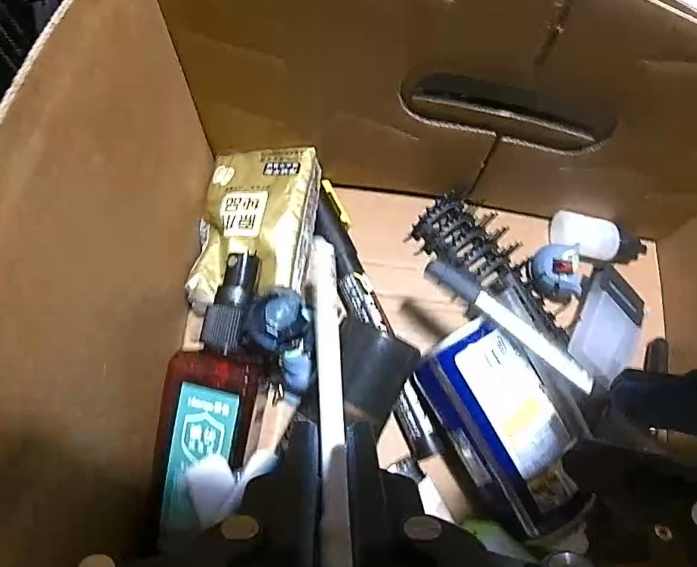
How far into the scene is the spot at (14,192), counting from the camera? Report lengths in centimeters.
8 centimeters
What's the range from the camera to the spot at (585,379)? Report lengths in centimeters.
18 centimeters
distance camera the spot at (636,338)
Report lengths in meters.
0.21 meters
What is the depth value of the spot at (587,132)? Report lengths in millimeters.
171 millimeters
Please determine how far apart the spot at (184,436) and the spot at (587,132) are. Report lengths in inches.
8 inches
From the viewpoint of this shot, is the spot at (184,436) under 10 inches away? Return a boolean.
true
